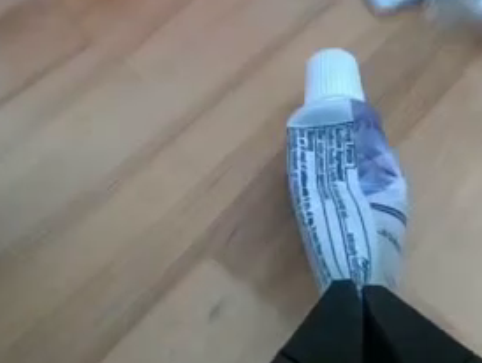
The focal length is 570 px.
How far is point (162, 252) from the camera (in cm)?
14.5
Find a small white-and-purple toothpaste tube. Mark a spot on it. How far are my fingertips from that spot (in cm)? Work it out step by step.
Where the fingertips would meet: at (362, 315), depth ≈ 11.0 cm
Small white-and-purple toothpaste tube: at (342, 182), depth ≈ 13.2 cm
Forward = object depth − fingertip depth = 13.2 − 11.0 = 2.2 cm
Right of the fingertips ≈ -0.2 cm
Down from the fingertips ≈ -2.7 cm
Total distance = √(forward² + right² + down²) = √(2.2² + (-0.2)² + (-2.7)²) = 3.5 cm
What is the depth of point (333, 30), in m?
0.185
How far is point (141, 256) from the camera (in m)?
0.143
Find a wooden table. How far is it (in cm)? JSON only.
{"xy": [94, 194], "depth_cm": 14.8}
